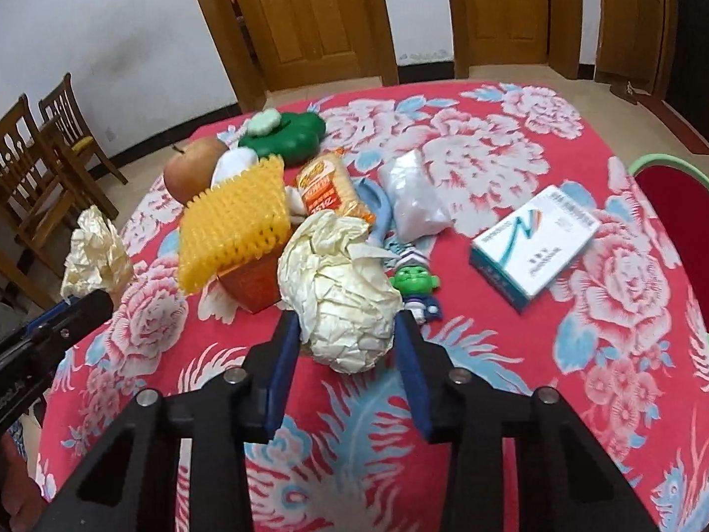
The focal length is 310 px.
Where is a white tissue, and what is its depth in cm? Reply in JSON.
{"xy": [332, 278], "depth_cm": 11.5}
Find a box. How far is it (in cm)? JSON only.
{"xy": [524, 251], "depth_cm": 15.3}
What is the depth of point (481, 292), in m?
0.165
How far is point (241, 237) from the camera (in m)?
0.148
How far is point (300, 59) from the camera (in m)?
1.763
